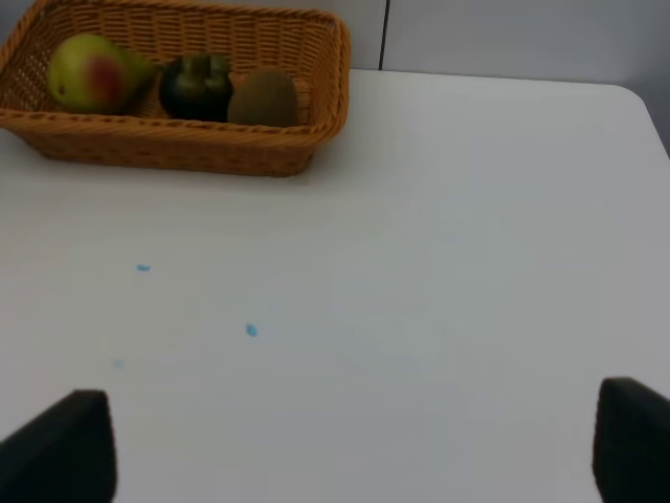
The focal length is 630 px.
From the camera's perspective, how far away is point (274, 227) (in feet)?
1.79

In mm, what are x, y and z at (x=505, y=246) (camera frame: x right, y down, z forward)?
(148, -9, 544)

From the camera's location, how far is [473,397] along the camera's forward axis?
441 millimetres

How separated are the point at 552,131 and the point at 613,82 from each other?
124 millimetres

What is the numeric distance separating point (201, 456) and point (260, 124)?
28.6 centimetres

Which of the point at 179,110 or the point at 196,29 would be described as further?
the point at 196,29

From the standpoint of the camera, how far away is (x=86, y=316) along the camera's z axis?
47.4 centimetres

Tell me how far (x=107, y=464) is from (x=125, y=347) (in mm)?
358

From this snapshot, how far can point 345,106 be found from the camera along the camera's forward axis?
1.808 ft

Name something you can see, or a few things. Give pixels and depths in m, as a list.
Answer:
- orange basket (179, 147): 0.543 m

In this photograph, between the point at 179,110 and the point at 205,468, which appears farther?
the point at 179,110

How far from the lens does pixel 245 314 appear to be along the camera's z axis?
1.580ft

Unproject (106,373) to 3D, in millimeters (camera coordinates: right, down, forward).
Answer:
(-157, 81, 441)

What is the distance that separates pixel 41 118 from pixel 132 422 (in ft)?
0.85

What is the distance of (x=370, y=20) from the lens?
669mm

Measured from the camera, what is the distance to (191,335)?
46.6cm

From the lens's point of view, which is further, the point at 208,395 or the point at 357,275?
the point at 357,275

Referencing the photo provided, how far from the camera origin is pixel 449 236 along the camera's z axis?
1.805 ft
